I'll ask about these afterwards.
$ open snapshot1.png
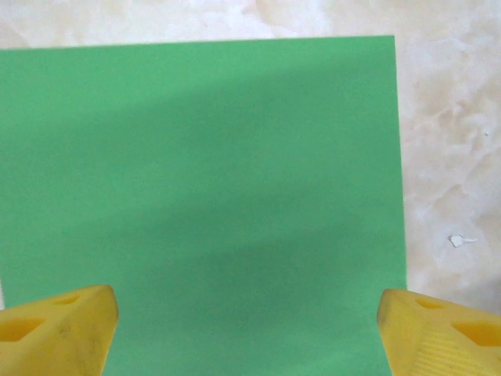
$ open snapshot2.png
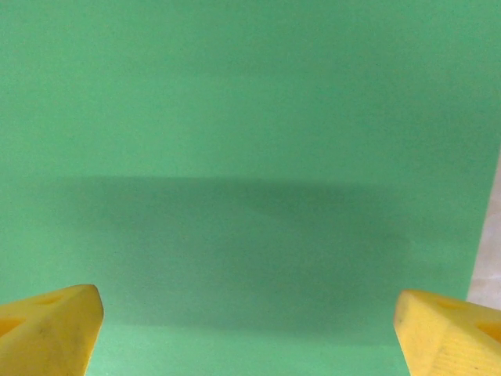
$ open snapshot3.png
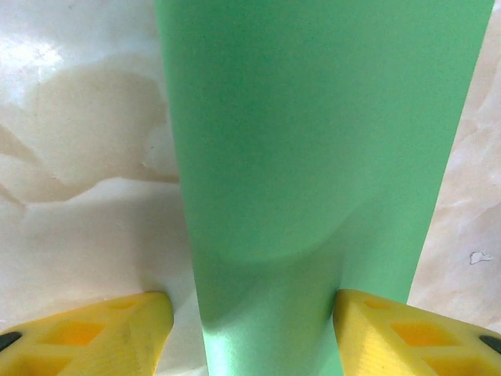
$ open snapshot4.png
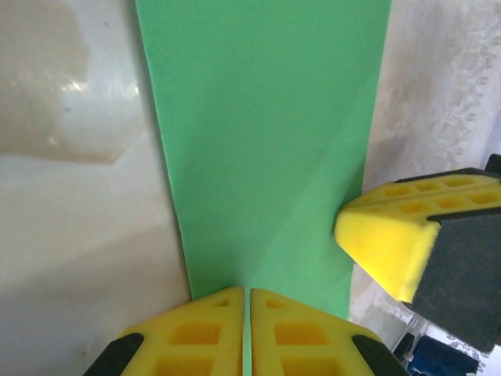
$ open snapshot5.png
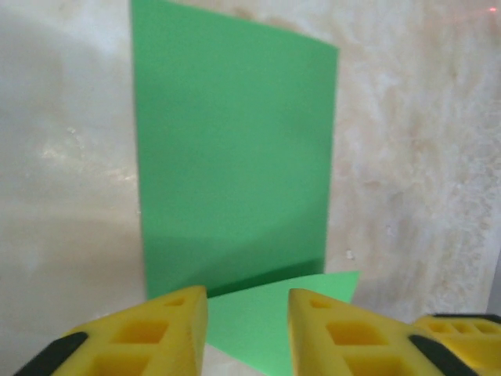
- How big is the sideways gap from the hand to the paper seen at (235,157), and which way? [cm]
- Compared with the fingertips, the paper seen at (235,157) sits off to the side by 0.5 centimetres left.
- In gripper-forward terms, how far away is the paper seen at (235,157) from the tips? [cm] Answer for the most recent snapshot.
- Along the tool axis, the paper seen at (235,157) sits beyond the tool tip by 4.6 centimetres.
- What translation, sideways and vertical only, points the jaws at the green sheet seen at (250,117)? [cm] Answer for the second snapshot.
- The horizontal and vertical correction to target the green sheet seen at (250,117) is 0.1 centimetres right and 4.9 centimetres up.
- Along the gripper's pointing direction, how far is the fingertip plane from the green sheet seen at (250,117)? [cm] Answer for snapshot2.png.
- The forward distance from the fingertips along the gripper's axis to the green sheet seen at (250,117) is 3.1 centimetres.
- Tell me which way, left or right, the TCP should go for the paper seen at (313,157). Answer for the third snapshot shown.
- Relative to my fingers, the paper seen at (313,157) is on my right.
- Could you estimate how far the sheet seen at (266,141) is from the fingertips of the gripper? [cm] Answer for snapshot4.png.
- From the end effector fingertips to the sheet seen at (266,141) it is 4.9 centimetres.
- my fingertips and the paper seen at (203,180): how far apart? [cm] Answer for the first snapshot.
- The gap between the jaw tips and the paper seen at (203,180) is about 6.8 centimetres.
